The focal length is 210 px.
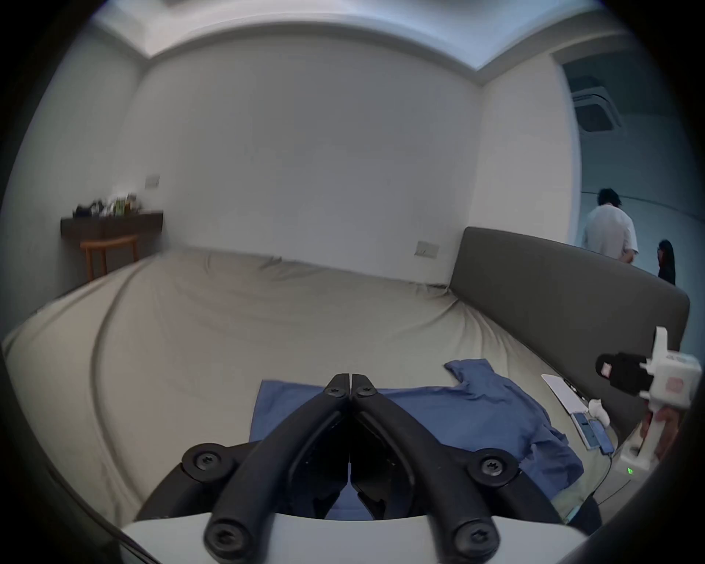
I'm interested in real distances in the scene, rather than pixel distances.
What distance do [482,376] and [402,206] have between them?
1129 mm

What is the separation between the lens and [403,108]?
3.579 ft

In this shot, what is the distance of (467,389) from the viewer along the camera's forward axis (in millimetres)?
444

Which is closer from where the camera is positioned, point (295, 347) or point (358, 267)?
point (295, 347)

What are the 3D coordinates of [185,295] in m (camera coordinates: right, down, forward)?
(-0.591, 0.045, 0.585)

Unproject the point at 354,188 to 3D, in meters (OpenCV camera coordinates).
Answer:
(0.013, -0.602, 1.238)

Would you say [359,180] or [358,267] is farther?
[358,267]

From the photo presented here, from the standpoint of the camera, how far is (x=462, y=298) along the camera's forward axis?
4.189ft

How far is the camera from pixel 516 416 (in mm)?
343

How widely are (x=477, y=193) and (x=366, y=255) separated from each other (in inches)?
37.76

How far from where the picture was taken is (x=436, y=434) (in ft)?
1.029

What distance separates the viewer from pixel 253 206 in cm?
119.3

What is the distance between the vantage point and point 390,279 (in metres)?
1.404

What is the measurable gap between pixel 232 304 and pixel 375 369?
50.2 centimetres

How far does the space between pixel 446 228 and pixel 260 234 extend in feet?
4.199

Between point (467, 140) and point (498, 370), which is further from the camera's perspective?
point (467, 140)

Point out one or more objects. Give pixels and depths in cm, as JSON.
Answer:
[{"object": "shirt", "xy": [456, 412], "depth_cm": 37.2}]

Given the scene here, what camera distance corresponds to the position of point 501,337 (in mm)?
785
